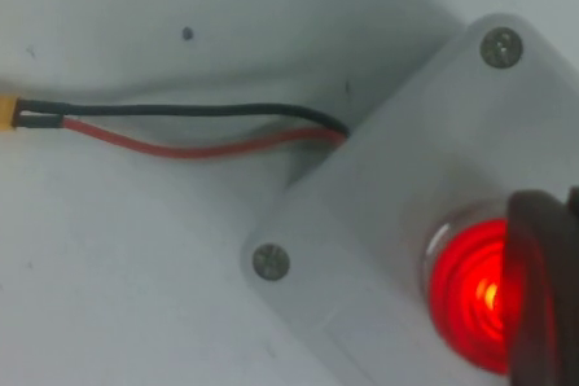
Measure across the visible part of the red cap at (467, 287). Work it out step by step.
True size ≈ 2.3 cm
Edges: (467, 228), (468, 359)
Size in the image = √((468 − 467)² + (359 − 228)²) = 131 px
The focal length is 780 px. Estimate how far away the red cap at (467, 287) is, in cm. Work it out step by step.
Distance from the camera = focal length × true size ÷ size in the image = 780 × 2.3 ÷ 131 = 13.7 cm
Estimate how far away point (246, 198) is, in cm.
22.4
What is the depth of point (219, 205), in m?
0.226
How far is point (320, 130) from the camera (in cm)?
21.9
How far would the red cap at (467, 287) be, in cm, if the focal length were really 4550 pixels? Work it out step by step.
Distance from the camera = focal length × true size ÷ size in the image = 4550 × 2.3 ÷ 131 = 79.9 cm
